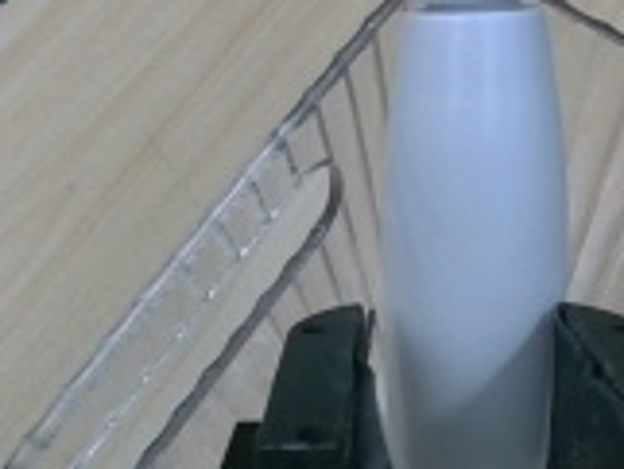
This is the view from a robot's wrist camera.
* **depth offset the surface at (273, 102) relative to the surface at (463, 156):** 16.6 cm
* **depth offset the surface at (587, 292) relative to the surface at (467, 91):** 12.4 cm
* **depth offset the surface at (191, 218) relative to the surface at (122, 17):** -4.1 cm
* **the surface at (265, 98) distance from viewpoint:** 25.1 cm
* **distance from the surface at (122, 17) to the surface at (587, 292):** 16.6 cm
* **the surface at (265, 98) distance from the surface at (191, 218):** 4.3 cm
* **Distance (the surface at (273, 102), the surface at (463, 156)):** 17.0 cm
